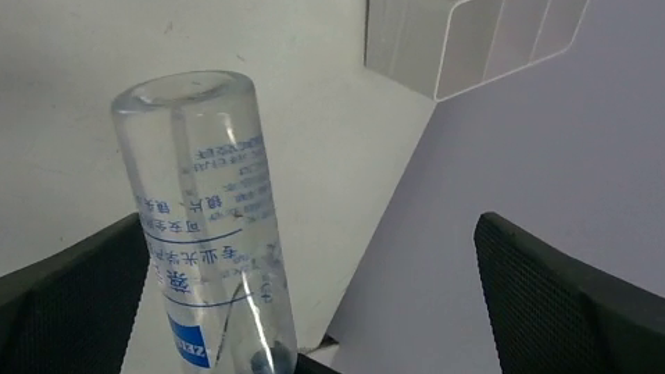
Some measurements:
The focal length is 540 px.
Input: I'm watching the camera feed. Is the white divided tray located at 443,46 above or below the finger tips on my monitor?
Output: above
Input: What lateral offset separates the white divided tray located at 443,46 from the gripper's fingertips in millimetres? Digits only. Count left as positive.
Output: -91
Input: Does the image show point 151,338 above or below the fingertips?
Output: below
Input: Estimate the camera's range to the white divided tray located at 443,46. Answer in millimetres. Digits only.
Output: 407
